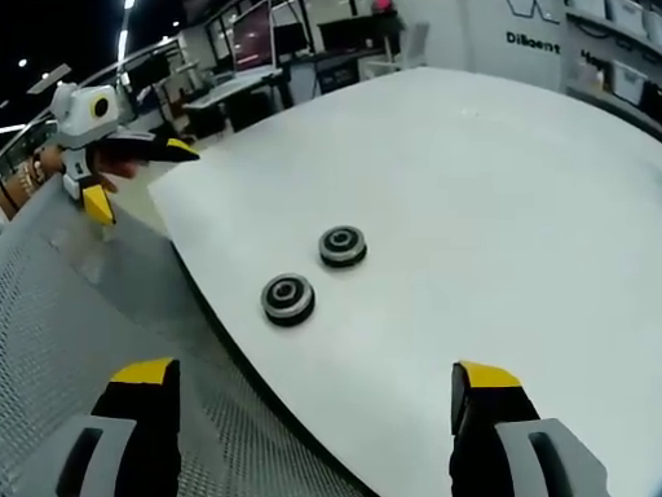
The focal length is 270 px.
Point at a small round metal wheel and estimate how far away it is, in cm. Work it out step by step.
Location: (288, 298)
Endpoints: (265, 311), (312, 287)
Size in pixels = √((312 − 265)² + (311 − 287)²) = 53 px
Actual size ≈ 4.3 cm
Depth = focal length × actual size / size in pixels = 270 × 4.3 / 53 = 21.9 cm
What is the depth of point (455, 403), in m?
0.079
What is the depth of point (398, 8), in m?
1.696
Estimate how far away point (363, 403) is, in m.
0.152
